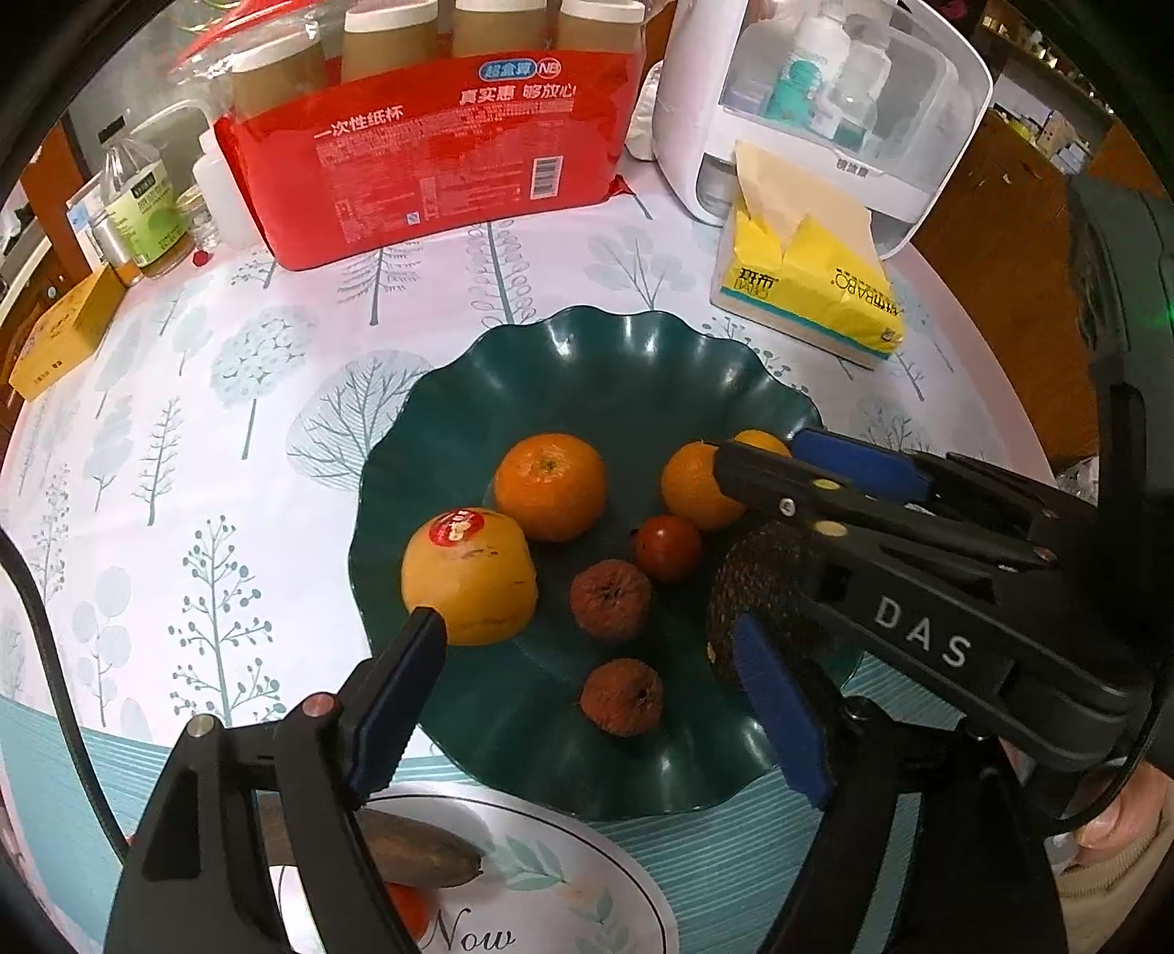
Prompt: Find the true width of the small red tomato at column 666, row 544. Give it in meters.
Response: 0.028 meters

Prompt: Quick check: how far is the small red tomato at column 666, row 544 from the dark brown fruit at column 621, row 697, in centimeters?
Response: 6.3 centimeters

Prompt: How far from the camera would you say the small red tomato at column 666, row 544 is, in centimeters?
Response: 17.8 centimeters

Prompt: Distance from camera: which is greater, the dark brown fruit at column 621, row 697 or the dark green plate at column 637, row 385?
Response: the dark green plate

